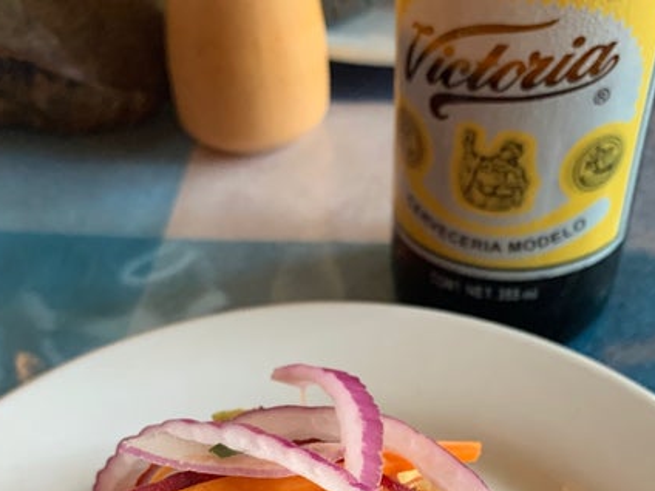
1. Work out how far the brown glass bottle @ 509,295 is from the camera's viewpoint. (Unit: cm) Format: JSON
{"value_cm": 40}
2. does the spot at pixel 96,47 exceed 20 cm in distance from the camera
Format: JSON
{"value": true}
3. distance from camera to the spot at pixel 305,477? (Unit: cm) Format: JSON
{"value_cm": 30}
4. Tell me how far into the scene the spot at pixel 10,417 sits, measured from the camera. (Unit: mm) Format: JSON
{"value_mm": 386}
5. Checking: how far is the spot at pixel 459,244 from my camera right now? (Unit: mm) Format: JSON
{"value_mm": 390}
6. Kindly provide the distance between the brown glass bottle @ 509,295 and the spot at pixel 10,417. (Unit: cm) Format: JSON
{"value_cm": 13}
